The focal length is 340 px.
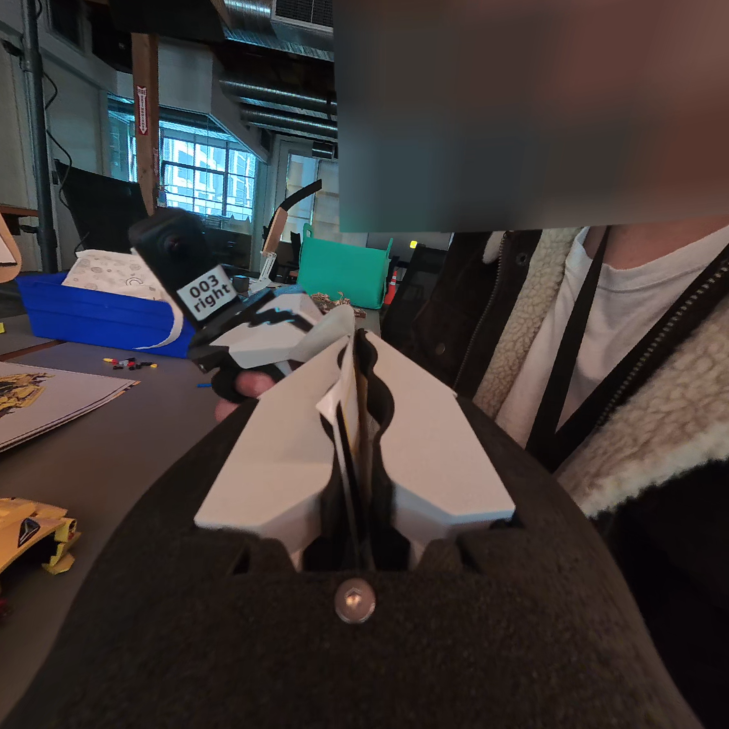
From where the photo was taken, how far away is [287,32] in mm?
2877

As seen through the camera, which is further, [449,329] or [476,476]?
[449,329]

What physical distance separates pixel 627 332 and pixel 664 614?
0.160 meters

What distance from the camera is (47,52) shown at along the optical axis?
3.622 m

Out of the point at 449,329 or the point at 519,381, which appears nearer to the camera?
the point at 519,381

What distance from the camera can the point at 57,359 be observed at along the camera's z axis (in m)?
0.522

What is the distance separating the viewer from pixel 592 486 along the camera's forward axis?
149 millimetres

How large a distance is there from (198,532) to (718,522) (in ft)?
0.644

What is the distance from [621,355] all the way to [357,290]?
52.74 inches

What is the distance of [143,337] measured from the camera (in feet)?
1.945

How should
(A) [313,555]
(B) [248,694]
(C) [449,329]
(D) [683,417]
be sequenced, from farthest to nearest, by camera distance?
(C) [449,329], (A) [313,555], (D) [683,417], (B) [248,694]

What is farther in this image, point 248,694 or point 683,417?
point 683,417

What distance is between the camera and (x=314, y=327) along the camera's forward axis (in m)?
0.152

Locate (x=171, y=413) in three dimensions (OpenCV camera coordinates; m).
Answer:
(-0.249, 0.064, 0.435)

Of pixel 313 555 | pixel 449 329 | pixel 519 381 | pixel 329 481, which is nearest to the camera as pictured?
pixel 329 481

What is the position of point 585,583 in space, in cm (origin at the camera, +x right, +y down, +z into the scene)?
(3.6, 3.6, 5.5)

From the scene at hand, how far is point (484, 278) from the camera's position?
33.8cm

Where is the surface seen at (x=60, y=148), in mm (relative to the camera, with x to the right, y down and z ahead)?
(-3573, -2539, 3960)

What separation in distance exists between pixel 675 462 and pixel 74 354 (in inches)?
28.56

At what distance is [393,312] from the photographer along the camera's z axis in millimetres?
1478

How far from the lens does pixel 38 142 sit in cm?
64.9

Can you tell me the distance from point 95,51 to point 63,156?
1453 millimetres

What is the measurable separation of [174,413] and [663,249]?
51.1 centimetres
